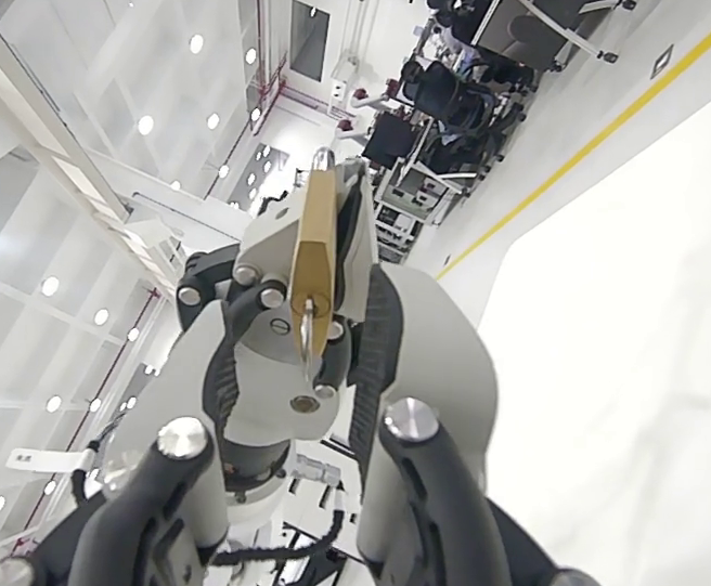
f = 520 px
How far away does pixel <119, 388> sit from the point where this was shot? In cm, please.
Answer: 694.4 centimeters.
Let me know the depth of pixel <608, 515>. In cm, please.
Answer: 35.0 centimeters.
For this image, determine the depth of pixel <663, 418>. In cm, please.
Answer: 34.0 centimeters.
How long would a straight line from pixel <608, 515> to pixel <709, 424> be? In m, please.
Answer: 0.088 meters.
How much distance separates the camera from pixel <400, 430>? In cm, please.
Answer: 9.9 centimeters.
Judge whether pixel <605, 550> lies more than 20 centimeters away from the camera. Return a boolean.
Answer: True
